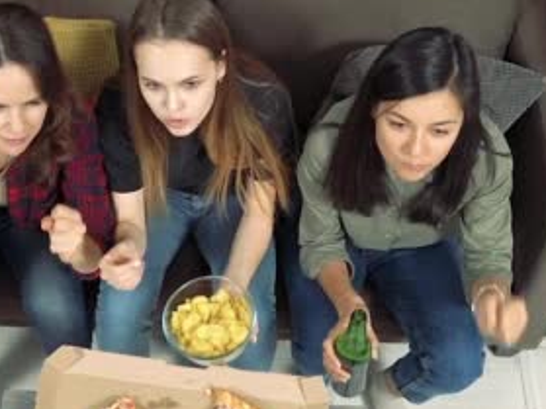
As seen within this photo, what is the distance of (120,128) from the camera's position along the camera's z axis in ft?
5.70

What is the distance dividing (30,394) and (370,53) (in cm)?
90

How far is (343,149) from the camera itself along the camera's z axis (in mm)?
1677

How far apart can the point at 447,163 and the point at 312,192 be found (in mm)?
250

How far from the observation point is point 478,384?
7.23 ft

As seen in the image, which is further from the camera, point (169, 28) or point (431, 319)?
point (431, 319)

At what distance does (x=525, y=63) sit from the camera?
1984mm

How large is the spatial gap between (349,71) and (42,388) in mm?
837

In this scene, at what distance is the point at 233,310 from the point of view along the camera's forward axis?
1.64 metres

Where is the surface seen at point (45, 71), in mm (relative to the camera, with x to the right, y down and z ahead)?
(-373, -219, 1550)

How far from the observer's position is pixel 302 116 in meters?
2.12

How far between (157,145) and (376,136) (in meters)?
0.39

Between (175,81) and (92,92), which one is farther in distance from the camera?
(92,92)

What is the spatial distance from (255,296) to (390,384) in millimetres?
384

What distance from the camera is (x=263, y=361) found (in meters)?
1.91

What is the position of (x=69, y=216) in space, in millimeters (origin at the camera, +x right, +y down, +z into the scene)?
(-363, 21, 1674)

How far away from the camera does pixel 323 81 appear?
2047 mm

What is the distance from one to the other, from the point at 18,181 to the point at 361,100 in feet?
2.13

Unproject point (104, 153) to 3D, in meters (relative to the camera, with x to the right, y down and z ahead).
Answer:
(-0.31, -0.09, 1.76)

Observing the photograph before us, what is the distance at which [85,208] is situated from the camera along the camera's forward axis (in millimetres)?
1778

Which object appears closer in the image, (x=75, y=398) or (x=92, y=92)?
(x=75, y=398)
